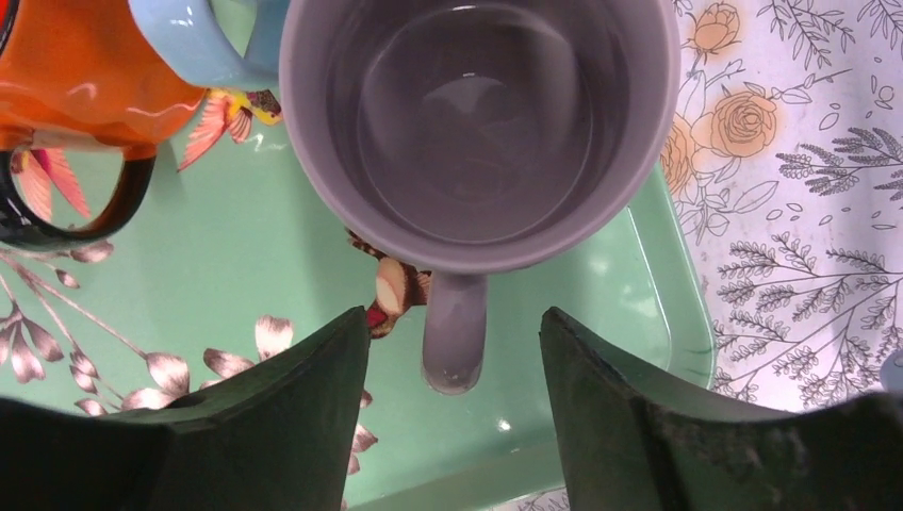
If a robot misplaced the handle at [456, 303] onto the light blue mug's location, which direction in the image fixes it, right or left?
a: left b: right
b: right
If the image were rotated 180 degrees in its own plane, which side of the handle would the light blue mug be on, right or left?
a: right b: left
a: right
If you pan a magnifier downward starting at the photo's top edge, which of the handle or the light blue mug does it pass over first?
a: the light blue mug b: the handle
a: the light blue mug
